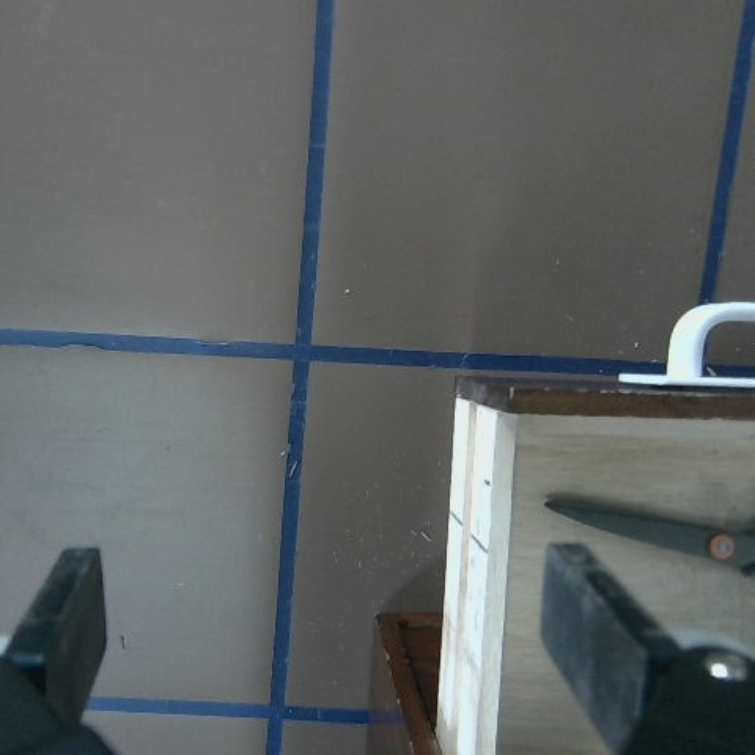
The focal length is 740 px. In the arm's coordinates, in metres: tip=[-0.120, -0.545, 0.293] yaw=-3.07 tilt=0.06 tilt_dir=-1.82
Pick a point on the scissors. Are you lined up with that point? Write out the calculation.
Scissors: pixel (735, 549)
Spot straight below the gripper: (291, 367)
Error right in the image ≈ 0.199 m
Error up in the image ≈ -0.068 m
Image right, in the arm's axes = (cos(yaw), sin(yaw)) = (cos(-3.07), sin(-3.07)) = (-0.997, -0.072)
Image up, in the arm's axes = (-sin(yaw), cos(yaw)) = (0.072, -0.997)
Move = error right · image right + error up · image up = 0.199 · (-0.997, -0.072) + (-0.068) · (0.072, -0.997) = (-0.203, 0.053) m
New position = tip + move = (-0.120, -0.545) + (-0.203, 0.053) = (-0.323, -0.492) m
Length of the move = √((-0.203)² + 0.053²) = 0.210 m
Lined up (within 0.02 m)? 0.210 ≥ 0.02, so no
